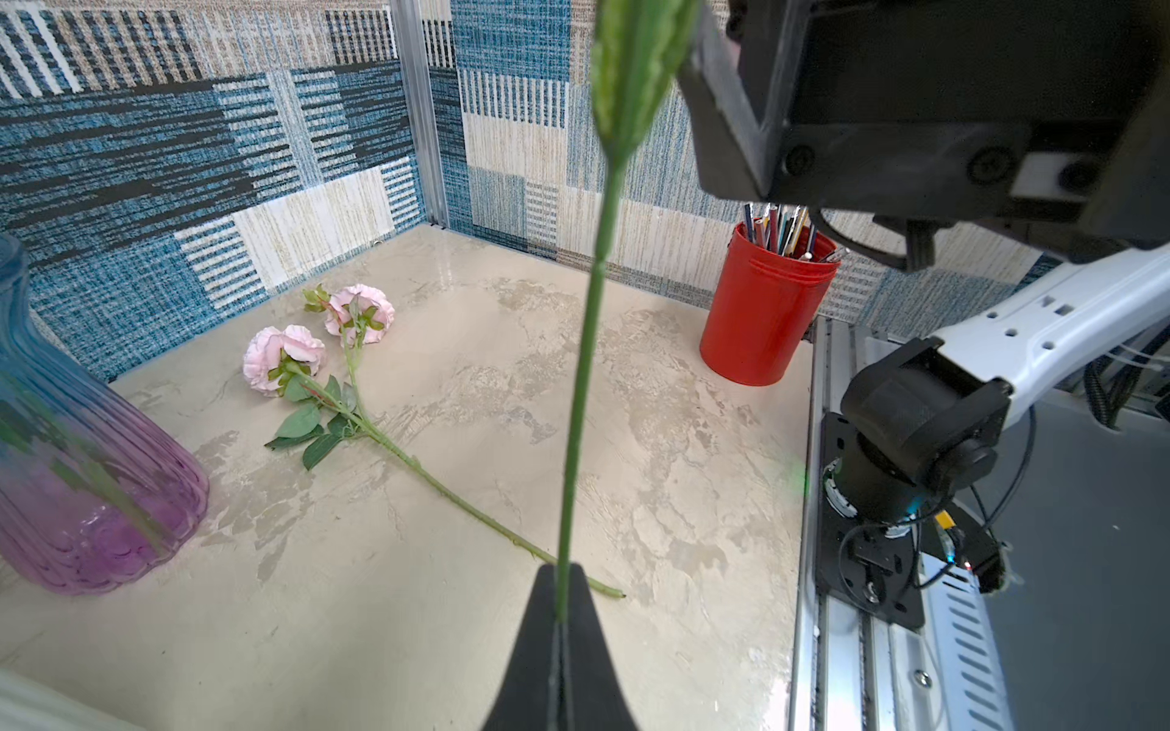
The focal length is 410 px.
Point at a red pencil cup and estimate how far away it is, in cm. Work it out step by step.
Position in the image: (769, 293)
Edge pixels: (744, 384), (783, 257)
Apparent size = sqrt((783 - 744)^2 + (384 - 257)^2) = 133 px
Physical size ≈ 15.1 cm
Distance from the camera = focal length * physical size / apparent size = 410 * 15.1 / 133 = 46.5 cm
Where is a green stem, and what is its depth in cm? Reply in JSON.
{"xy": [311, 384], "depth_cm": 43.6}
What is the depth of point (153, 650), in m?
0.277
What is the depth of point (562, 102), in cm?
63.3
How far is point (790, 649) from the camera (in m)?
0.294
